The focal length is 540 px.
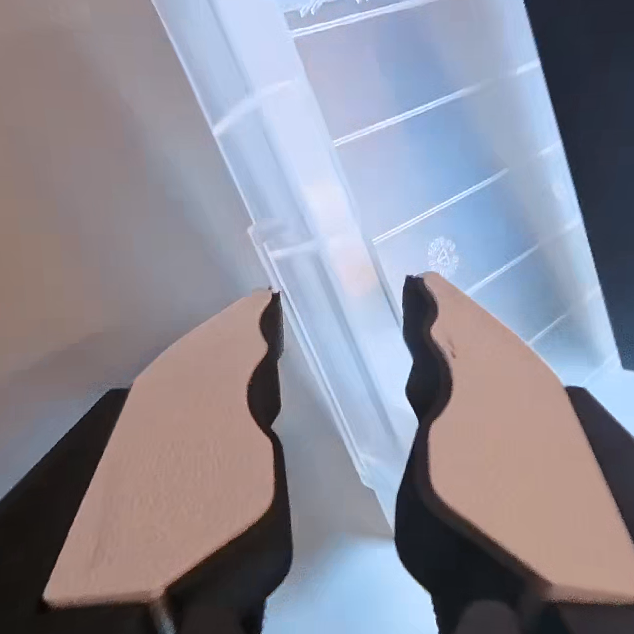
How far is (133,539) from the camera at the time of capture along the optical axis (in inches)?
2.73

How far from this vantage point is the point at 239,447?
0.082 m

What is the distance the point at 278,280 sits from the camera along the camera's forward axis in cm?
17.2

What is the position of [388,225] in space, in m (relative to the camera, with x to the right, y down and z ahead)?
(0.028, -0.034, 0.200)

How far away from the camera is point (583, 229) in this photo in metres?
0.243

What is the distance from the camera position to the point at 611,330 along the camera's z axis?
0.248m

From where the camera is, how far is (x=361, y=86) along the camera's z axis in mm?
199

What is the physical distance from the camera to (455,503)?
71 mm

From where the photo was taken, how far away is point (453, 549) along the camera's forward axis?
0.068 meters

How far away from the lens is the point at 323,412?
0.192 meters
